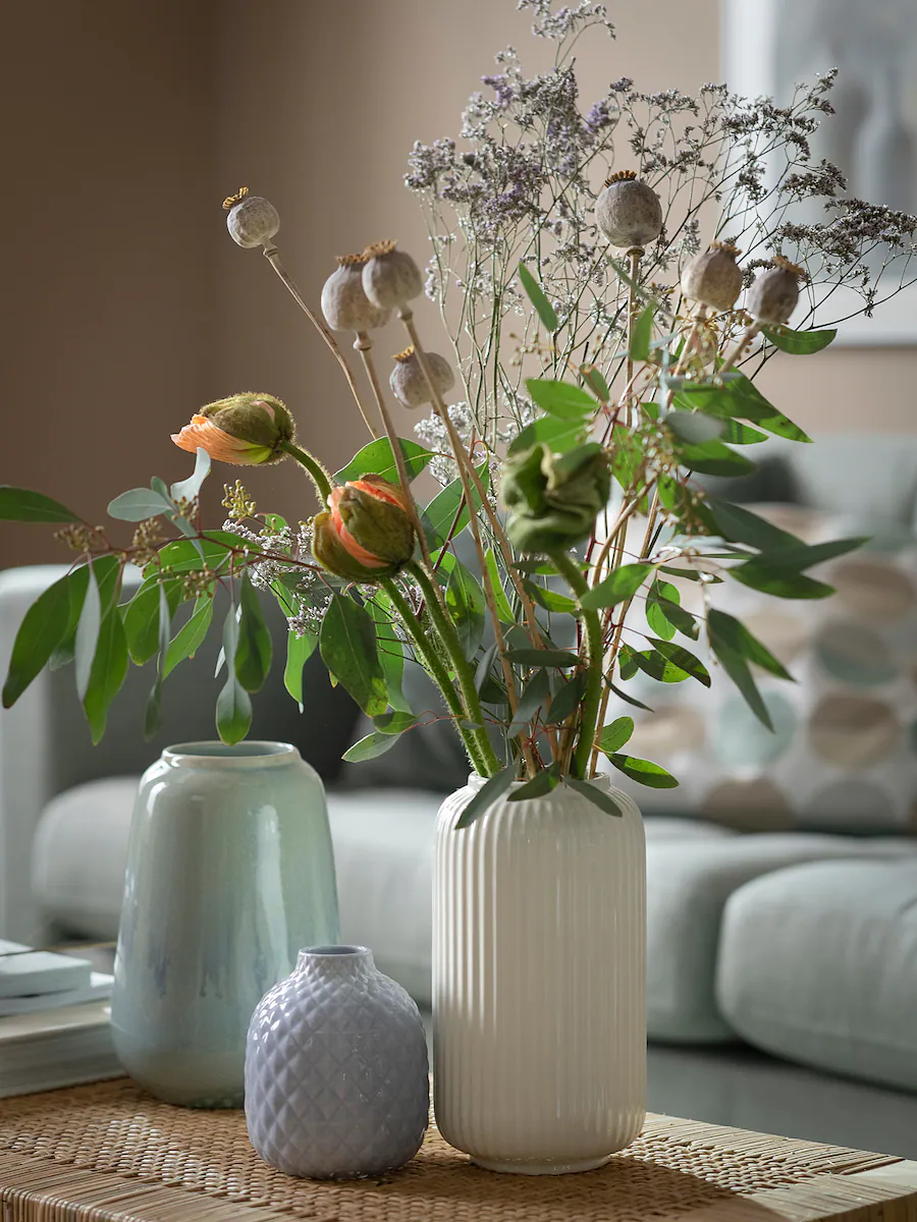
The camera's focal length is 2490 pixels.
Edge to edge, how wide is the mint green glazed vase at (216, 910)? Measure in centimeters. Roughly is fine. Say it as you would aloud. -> Twelve centimetres.
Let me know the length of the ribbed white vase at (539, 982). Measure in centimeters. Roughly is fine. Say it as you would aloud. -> Nineteen centimetres.
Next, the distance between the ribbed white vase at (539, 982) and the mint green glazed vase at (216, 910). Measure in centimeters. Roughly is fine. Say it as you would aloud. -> Twenty-four centimetres.
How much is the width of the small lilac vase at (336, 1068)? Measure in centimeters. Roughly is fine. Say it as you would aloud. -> Nine centimetres.
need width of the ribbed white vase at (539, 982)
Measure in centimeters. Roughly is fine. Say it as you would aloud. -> Eleven centimetres.
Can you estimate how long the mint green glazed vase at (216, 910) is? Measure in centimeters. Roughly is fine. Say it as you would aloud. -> Twenty-one centimetres.
